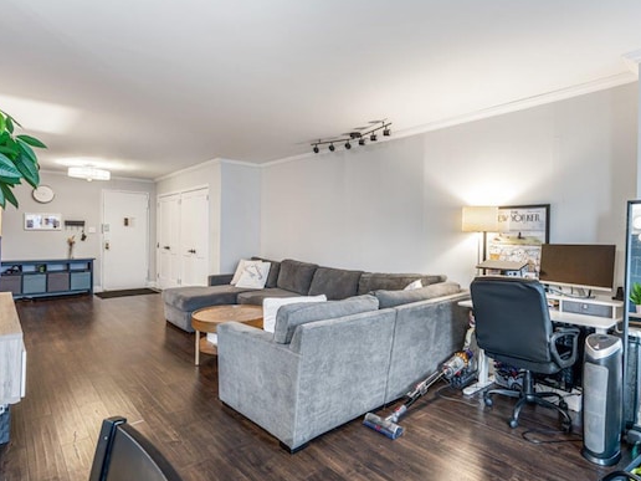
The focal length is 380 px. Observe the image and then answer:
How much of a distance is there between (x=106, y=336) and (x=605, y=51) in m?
5.61

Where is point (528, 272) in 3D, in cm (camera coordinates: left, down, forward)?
(-192, 30, 347)

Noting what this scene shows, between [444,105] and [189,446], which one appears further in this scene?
[444,105]

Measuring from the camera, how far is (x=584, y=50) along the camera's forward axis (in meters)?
2.57

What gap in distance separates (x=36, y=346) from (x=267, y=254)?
3.40 metres

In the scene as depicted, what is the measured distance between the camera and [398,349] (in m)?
2.88

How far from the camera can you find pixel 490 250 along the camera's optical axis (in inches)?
148

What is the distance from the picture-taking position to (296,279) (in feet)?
18.2

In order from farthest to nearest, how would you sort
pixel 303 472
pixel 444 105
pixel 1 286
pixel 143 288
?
1. pixel 143 288
2. pixel 1 286
3. pixel 444 105
4. pixel 303 472

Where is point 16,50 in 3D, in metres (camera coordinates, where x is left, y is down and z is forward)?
(2.11, -1.32, 2.72)

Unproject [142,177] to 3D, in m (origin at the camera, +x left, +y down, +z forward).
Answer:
(3.87, -1.38, 8.45)

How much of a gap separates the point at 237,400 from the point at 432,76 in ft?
9.39

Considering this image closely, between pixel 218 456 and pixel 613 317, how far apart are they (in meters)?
2.81

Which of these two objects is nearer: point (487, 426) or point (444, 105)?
point (487, 426)

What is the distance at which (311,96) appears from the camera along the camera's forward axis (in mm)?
3470

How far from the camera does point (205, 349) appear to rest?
397 centimetres

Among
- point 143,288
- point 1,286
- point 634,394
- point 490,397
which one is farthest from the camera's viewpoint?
point 143,288

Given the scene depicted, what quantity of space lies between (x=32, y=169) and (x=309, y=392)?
1.92m

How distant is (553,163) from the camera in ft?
11.0

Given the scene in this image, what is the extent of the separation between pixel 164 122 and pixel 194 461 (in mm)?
3502

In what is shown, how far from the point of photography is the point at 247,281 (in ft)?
19.0

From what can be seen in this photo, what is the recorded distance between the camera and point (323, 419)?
7.93 feet

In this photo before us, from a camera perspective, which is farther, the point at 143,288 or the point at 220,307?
the point at 143,288
